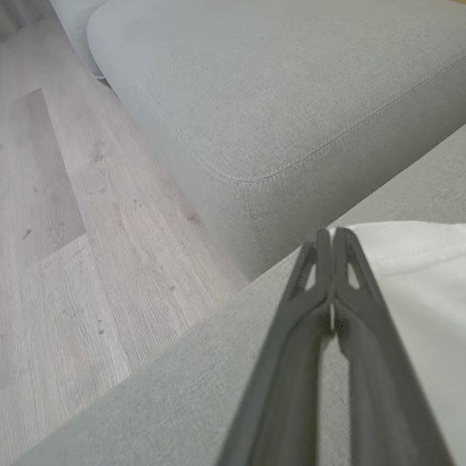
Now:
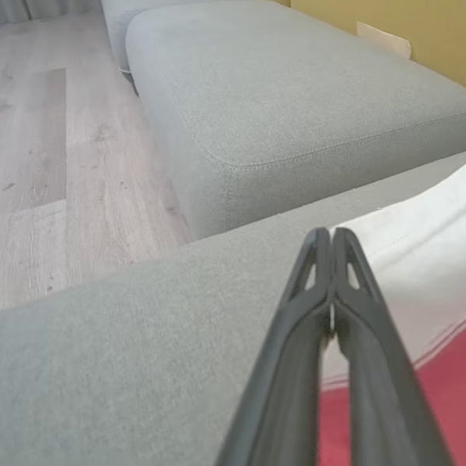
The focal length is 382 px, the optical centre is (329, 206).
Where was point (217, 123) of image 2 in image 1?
[216, 134]
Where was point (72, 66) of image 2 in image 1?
[46, 84]
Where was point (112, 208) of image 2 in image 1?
[133, 231]
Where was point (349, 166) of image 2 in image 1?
[374, 145]
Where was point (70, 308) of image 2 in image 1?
[129, 426]
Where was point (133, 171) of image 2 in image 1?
[142, 185]
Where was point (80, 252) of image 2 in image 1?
[117, 286]
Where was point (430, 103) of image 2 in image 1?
[445, 42]
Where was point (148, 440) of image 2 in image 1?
out of view
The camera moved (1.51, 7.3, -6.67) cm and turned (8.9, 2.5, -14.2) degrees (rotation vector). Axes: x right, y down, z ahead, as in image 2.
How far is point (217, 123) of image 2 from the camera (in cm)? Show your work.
Same point in image 1: (216, 134)
Lens distortion: small
With the camera's turn undone = (216, 134) rotated by (-8.9, -2.5, 14.2) degrees = (214, 166)
Disparity in y = 166 - 123 = 43 px
Pixels from centre = 166 - 206 = -40 px
Depth = (focal length * move down - pixels from centre * move ahead) / disparity = (382 * 7.3 - (-40) * (-6.67)) / 43 = (2788.6 - 266.8) / 43 = 2521.8 / 43 = 58.6 cm
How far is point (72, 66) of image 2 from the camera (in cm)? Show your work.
Same point in image 1: (46, 84)
Lens distortion: too large to triangulate
Estimated depth ~ 186.7 cm
